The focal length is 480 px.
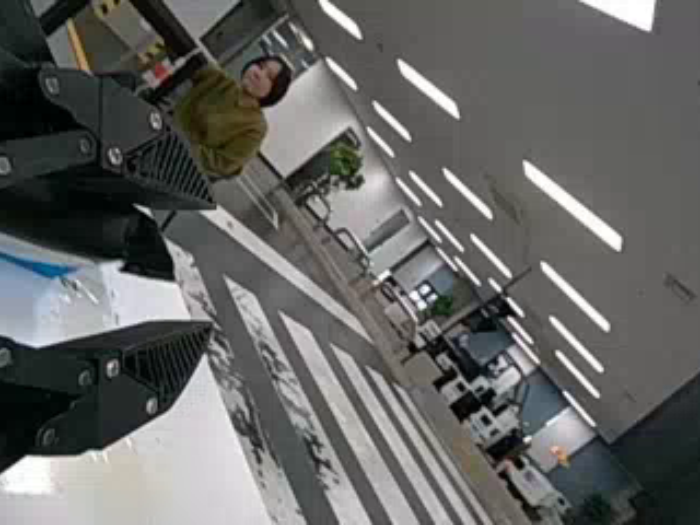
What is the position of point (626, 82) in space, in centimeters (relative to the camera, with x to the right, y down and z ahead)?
(162.3, -106.1, 271.5)

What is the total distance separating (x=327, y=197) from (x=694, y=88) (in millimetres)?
5677

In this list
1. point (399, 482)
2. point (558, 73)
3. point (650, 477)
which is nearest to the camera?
point (650, 477)

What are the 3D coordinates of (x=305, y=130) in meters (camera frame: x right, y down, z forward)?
(-0.681, -2.021, 7.253)

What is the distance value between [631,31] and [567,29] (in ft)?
1.64

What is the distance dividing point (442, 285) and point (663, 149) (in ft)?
16.57

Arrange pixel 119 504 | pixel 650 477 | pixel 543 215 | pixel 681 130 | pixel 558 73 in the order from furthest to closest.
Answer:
pixel 543 215 → pixel 558 73 → pixel 681 130 → pixel 650 477 → pixel 119 504

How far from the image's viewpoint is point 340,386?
4040 millimetres

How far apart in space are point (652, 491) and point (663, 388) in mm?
5498

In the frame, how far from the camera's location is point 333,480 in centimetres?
265.7

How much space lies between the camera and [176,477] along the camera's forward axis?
16.32 inches

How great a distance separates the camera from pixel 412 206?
7.67 metres

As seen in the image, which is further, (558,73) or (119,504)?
(558,73)

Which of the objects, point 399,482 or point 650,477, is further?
point 399,482

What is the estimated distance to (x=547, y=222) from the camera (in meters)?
5.28

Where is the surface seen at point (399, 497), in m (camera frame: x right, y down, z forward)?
(0.352, 1.681, 3.378)

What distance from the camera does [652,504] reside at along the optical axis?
1.18m

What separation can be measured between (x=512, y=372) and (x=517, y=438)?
1.33 meters

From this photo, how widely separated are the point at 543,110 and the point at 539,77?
33.8 cm

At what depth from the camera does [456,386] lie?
349.43 inches

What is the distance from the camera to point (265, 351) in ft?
10.28

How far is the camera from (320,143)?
7.30m

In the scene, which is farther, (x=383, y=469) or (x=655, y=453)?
(x=383, y=469)
